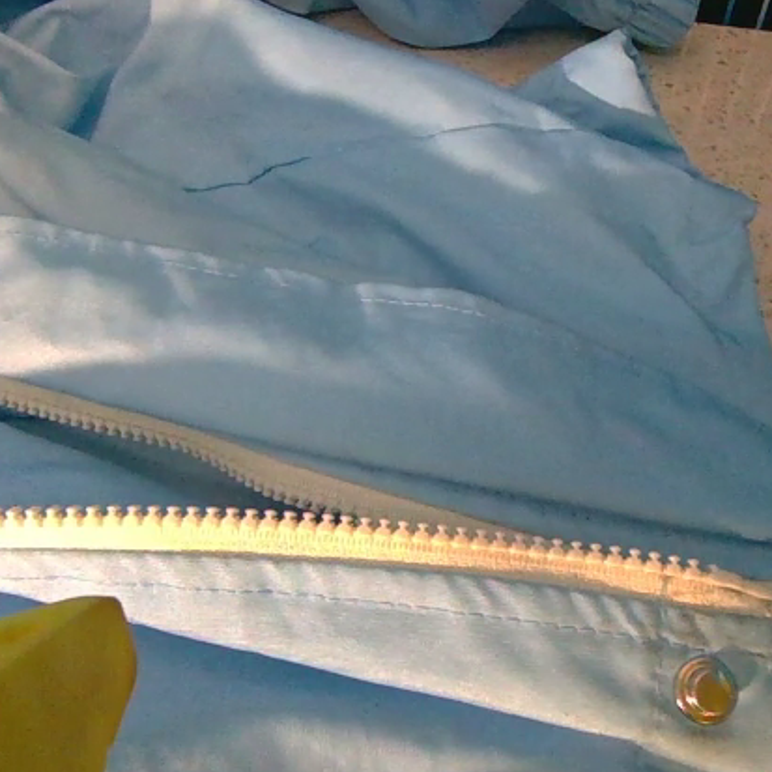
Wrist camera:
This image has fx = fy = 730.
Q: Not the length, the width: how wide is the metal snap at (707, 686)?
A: 10 mm
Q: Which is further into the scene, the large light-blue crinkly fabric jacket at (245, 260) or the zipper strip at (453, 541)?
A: the large light-blue crinkly fabric jacket
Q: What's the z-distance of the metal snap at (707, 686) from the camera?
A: 125 mm
